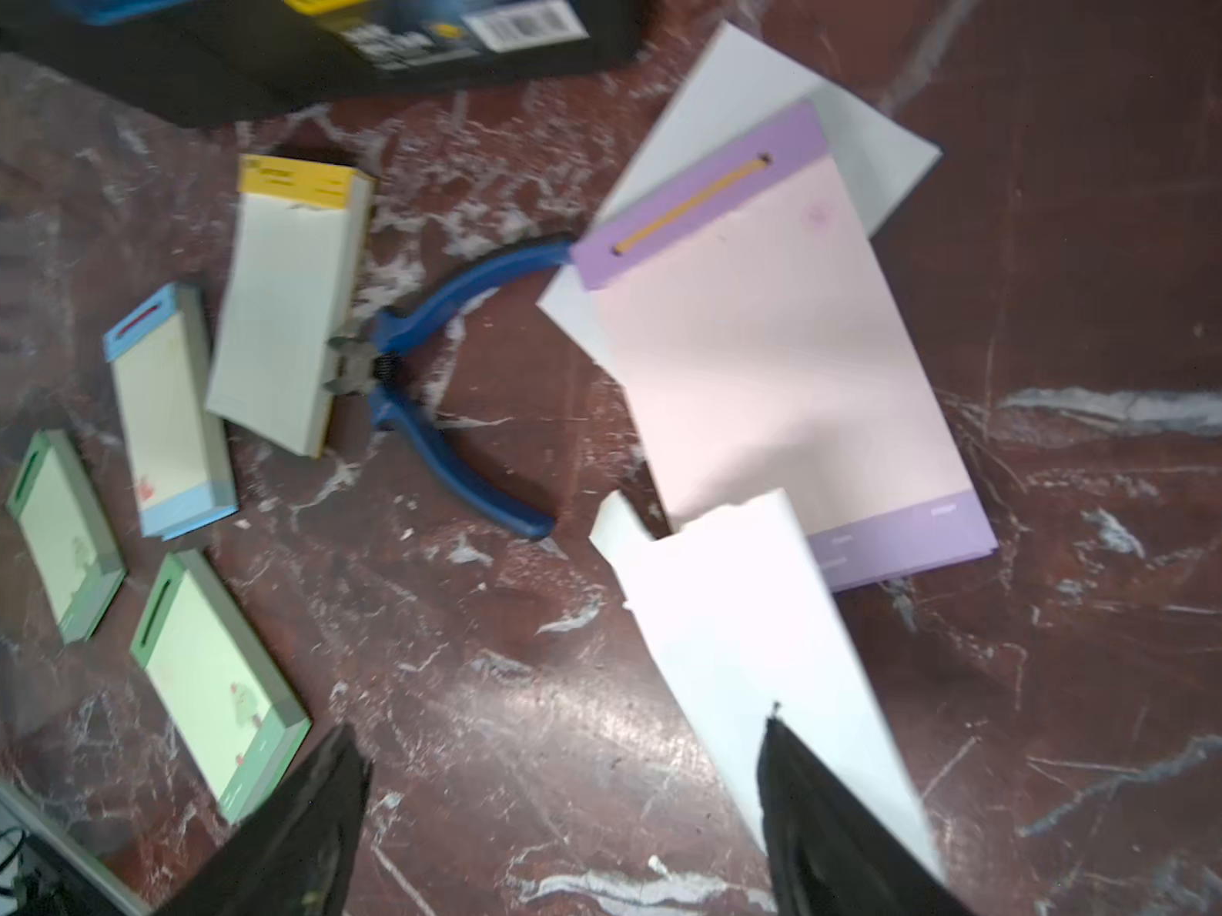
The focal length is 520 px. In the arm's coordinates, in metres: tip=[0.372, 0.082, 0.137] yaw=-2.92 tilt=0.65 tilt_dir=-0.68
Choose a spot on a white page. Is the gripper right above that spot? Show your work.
White page: at (729, 598)
Spot straight below the gripper: (682, 613)
Offset right in the image ~ 0.017 m
Offset up in the image ~ 0.007 m
Image right, in the arm's axes = (cos(yaw), sin(yaw)) = (cos(-2.92), sin(-2.92)) = (-0.976, -0.220)
Image up, in the arm's axes = (-sin(yaw), cos(yaw)) = (0.220, -0.976)
Move = offset right * image right + offset up * image up = 0.017 * (-0.976, -0.220) + 0.007 * (0.220, -0.976) = (-0.015, -0.011) m
Goal = tip + move = (0.372, 0.082) + (-0.015, -0.011) = (0.357, 0.071) m
Length of the move = sqrt((-0.015)**2 + (-0.011)**2) = 0.019 m
Lined up (within 0.02 m)? 0.019 < 0.02, so yes
